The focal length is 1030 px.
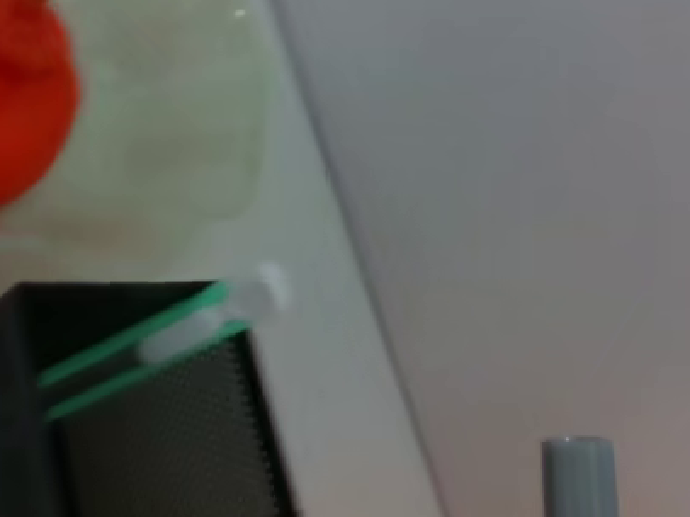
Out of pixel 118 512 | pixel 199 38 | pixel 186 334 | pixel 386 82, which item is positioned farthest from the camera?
pixel 386 82

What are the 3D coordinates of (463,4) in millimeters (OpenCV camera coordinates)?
(53, -115, 466)

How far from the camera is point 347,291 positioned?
0.501m

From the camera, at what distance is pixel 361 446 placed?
466 millimetres

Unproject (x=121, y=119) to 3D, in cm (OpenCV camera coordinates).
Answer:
(-9.3, -5.7, 42.7)

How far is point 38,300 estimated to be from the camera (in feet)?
0.837

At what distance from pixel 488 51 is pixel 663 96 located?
0.086 meters

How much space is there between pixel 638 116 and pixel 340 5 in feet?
0.572

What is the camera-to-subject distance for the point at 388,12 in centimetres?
49.6

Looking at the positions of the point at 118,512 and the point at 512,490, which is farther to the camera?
the point at 512,490

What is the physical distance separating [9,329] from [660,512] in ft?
0.910

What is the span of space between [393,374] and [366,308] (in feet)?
0.115

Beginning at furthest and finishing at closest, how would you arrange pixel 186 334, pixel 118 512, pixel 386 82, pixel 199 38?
pixel 386 82
pixel 199 38
pixel 118 512
pixel 186 334

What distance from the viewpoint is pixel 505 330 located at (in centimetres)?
45.6

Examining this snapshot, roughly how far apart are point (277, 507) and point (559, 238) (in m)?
0.204

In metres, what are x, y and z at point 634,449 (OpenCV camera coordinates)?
(0.117, 0.077, 0.418)

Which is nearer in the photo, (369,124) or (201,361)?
(201,361)

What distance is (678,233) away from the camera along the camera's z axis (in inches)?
15.79

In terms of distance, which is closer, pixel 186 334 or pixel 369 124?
pixel 186 334

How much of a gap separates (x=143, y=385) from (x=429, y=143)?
212mm

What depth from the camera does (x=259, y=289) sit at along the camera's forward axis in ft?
0.919

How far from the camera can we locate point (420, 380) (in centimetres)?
49.2

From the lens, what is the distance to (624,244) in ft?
1.367
